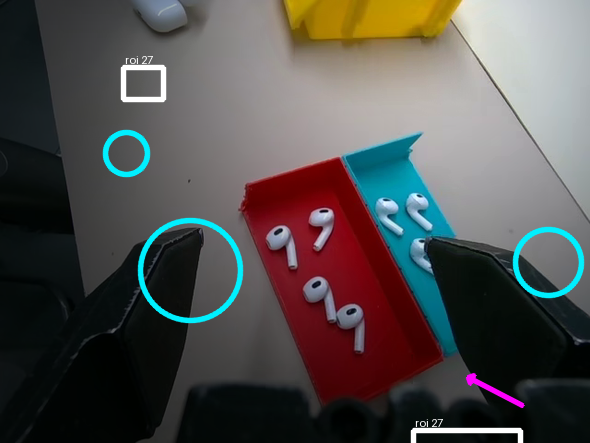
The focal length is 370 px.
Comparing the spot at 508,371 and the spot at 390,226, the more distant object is the spot at 390,226.
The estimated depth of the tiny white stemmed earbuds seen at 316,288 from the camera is 24 centimeters.
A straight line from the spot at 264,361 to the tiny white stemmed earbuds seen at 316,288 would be 6 centimeters long.
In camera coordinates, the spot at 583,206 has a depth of 31 centimeters.
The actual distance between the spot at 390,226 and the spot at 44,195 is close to 41 centimeters.
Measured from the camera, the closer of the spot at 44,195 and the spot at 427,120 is the spot at 427,120.
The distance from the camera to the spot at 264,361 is 22 centimeters.
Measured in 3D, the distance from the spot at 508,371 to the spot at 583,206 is 32 centimeters.
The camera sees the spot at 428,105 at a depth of 34 centimeters.
